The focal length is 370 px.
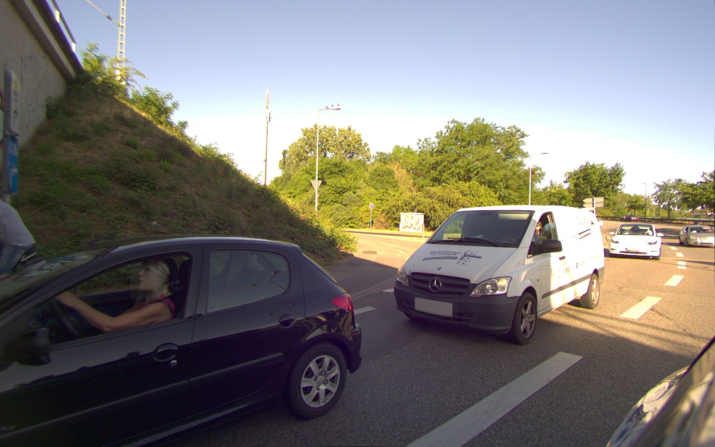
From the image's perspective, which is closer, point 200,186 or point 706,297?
point 706,297

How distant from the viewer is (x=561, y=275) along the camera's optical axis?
5.62m

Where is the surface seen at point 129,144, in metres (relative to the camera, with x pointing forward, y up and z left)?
(11.74, 2.29, 7.10)

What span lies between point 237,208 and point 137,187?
279cm

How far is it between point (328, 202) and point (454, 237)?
43719 mm

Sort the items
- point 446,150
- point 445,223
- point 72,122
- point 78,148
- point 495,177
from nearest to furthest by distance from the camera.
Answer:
1. point 445,223
2. point 78,148
3. point 72,122
4. point 495,177
5. point 446,150

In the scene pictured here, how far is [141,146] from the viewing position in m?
12.0

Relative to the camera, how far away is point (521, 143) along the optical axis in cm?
4986

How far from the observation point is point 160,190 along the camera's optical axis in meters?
10.1

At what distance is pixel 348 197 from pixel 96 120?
35694 millimetres

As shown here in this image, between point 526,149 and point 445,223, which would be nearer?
point 445,223

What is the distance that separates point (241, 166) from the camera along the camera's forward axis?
16734mm

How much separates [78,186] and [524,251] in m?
9.87

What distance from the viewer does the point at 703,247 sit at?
23.1 meters

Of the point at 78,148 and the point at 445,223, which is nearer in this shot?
the point at 445,223

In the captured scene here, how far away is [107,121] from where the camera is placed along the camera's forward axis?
40.4 feet

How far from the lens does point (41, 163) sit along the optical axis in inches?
360

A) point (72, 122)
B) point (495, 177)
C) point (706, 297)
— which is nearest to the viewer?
point (706, 297)

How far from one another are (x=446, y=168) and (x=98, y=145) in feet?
158

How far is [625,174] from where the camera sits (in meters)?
40.2

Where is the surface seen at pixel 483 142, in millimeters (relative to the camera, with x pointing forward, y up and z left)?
(53079, 10529, -18769)

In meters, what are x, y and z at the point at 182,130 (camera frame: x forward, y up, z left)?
(16.14, 3.70, 7.43)

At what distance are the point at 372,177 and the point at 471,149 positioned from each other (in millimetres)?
13669
